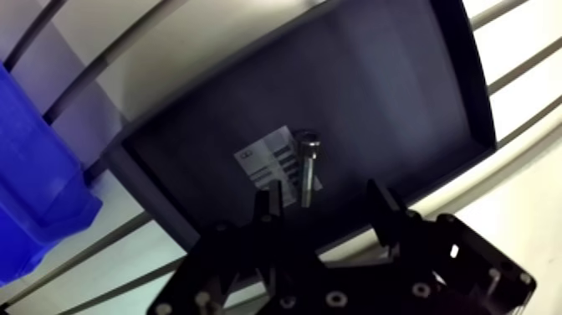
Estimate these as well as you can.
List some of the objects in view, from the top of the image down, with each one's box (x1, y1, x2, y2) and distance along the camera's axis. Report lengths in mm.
1. black plastic tray: [105, 0, 496, 250]; 176 mm
2. blue plastic bin: [0, 64, 101, 287]; 152 mm
3. silver metal bolt: [297, 132, 320, 208]; 177 mm

